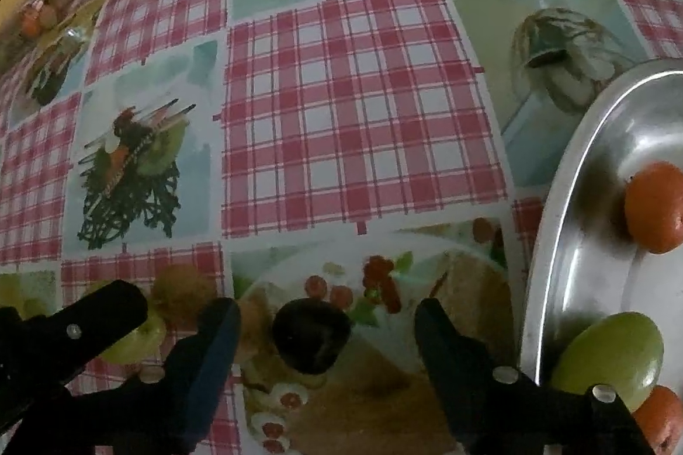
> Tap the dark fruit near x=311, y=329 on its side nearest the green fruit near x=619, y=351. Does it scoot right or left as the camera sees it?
Left
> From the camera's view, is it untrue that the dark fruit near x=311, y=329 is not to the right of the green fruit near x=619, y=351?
No
